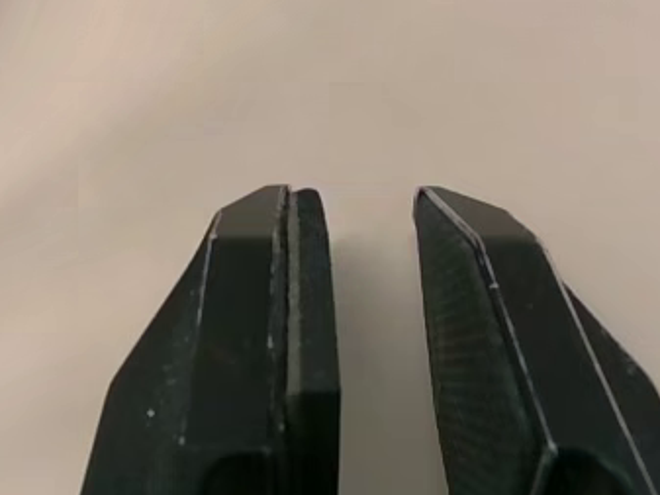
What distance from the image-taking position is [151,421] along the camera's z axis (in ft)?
0.205

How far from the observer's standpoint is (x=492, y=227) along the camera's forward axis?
0.078 m

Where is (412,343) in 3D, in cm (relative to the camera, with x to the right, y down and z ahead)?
(1.0, 1.2, 9.6)

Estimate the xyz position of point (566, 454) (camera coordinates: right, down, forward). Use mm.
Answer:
(18, 15, 58)

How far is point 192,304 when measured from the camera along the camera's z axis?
0.069m

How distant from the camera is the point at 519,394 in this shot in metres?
0.062

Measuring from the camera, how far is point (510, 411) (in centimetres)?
6.2

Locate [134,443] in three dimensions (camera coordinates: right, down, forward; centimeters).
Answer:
(-1.5, 1.5, 6.1)

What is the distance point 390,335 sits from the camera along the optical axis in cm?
9.7

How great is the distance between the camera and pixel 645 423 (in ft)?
0.201

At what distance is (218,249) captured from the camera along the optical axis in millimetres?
72

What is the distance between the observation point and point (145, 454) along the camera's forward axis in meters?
0.060
